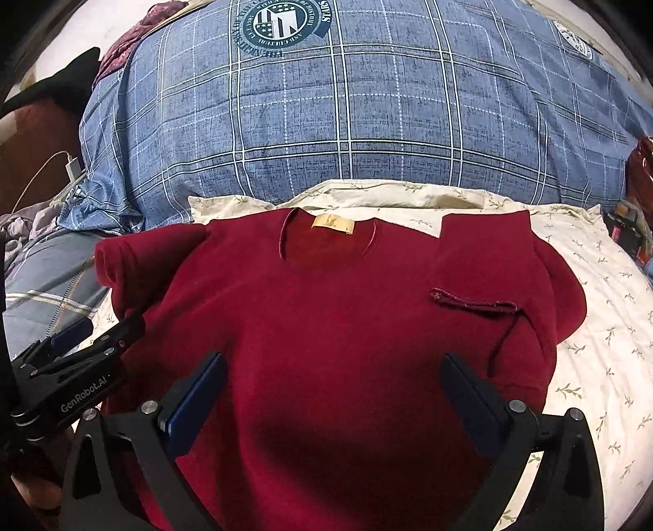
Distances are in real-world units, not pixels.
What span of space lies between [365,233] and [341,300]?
0.317 feet

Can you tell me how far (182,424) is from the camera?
6.3 cm

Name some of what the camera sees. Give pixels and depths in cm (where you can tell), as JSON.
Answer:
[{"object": "big blue plaid quilt", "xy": [367, 114], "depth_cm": 28.1}, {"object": "dark red sweater", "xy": [335, 319], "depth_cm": 18.8}, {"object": "cream floral sheet", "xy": [604, 335]}]

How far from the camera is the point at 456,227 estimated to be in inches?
8.86

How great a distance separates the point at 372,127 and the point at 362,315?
250mm

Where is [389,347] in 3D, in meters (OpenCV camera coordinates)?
(0.040, 0.047, 0.164)

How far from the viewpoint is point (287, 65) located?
0.257m

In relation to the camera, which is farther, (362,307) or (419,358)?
(362,307)

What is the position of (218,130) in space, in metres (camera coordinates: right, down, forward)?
(-0.168, -0.223, 0.304)

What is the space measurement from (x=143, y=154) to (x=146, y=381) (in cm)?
40.4

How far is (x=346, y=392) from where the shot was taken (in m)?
0.145

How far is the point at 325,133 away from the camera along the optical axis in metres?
0.298

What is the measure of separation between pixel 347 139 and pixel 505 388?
32.1cm

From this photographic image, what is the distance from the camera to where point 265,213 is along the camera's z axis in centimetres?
30.1

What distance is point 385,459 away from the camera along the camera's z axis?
0.112 metres

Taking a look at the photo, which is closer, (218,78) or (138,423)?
(138,423)

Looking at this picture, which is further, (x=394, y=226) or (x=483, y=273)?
(x=394, y=226)

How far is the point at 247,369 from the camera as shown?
163mm
